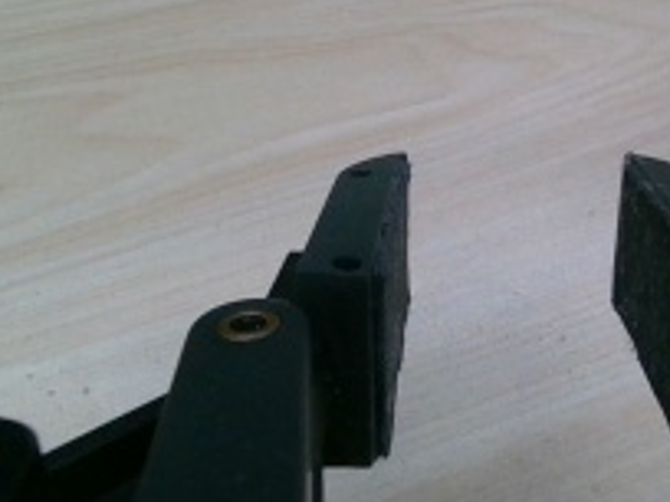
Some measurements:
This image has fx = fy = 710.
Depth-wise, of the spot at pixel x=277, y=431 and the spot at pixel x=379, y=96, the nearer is the spot at pixel x=277, y=431.
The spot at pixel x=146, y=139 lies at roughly 188 mm from the camera.
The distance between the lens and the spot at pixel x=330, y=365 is 84 mm.
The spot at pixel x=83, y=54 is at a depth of 206 mm.
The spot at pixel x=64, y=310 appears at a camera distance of 164 mm.
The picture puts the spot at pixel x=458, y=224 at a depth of 167 mm.
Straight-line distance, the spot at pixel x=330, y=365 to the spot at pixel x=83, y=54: 155 mm.
